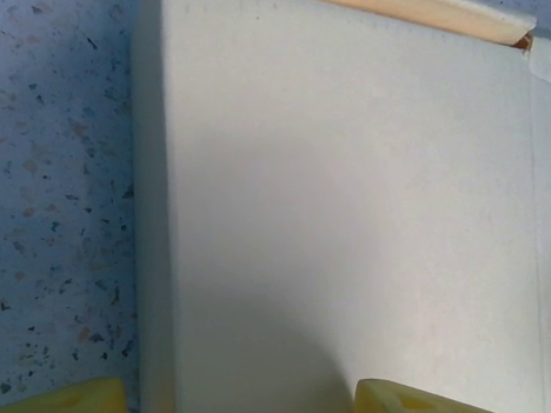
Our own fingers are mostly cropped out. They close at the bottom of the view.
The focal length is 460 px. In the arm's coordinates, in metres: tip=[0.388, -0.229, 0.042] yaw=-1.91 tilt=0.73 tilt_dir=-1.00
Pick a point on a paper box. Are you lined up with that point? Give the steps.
Paper box: at (371, 192)
Going straight down, the gripper lands at: (238, 401)
Error right in the picture ≈ 0.028 m
Error up in the picture ≈ 0.044 m
Picture right, in the arm's axes = (cos(yaw), sin(yaw)) = (cos(-1.91), sin(-1.91)) = (-0.333, -0.943)
Picture up, in the arm's axes = (-sin(yaw), cos(yaw)) = (0.943, -0.333)
Move = error right · picture right + error up · picture up = 0.028 · (-0.333, -0.943) + 0.044 · (0.943, -0.333) = (0.032, -0.041) m
Target = tip + move = (0.388, -0.229) + (0.032, -0.041) = (0.420, -0.270) m
Length of the move = √(0.032² + (-0.041)²) = 0.052 m
Lined up (within 0.02 m)? 0.052 ≥ 0.02, so no
